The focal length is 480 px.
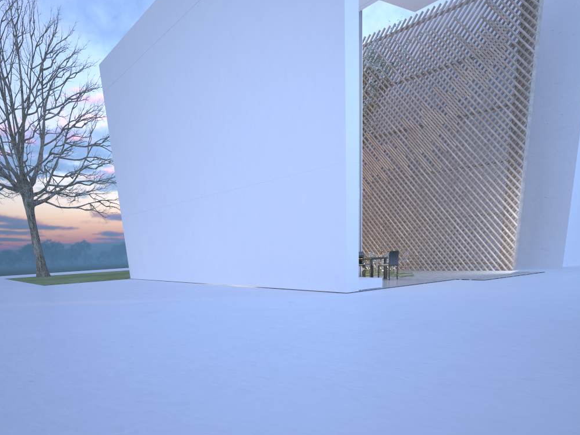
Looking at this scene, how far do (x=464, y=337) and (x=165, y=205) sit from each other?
7.85 m

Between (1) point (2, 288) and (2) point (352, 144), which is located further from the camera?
(1) point (2, 288)

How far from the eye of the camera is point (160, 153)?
9.83 meters

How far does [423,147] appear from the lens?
9.67m

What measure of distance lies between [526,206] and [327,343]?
7649 millimetres

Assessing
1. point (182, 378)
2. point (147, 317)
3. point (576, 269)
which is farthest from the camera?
point (576, 269)

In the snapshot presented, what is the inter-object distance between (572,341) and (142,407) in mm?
2229

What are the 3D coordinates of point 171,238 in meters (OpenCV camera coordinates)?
(-2.28, 0.39, 9.74)

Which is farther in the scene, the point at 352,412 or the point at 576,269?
the point at 576,269

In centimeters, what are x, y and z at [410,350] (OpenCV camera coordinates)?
(64, 66, 250)

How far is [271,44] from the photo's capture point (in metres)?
6.92

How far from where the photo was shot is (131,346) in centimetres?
299

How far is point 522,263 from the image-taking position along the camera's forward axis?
9.17 meters

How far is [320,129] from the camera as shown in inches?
243

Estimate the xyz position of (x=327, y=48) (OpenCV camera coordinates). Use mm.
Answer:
(390, -1633, 6093)

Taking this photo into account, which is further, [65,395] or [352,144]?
[352,144]

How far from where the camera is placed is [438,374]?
1989mm

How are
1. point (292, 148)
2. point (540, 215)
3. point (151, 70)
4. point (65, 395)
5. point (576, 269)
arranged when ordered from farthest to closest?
1. point (151, 70)
2. point (540, 215)
3. point (576, 269)
4. point (292, 148)
5. point (65, 395)

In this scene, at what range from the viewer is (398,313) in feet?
12.8

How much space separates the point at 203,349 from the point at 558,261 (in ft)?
25.7

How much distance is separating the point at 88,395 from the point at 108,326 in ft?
7.06

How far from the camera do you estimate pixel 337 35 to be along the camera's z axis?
19.6 feet

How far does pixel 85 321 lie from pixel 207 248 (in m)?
4.27
